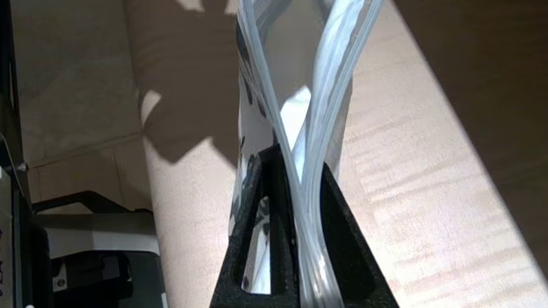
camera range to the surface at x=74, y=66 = 130.2 cm
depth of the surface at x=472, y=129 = 29.8 cm
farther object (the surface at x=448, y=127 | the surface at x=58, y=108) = the surface at x=58, y=108
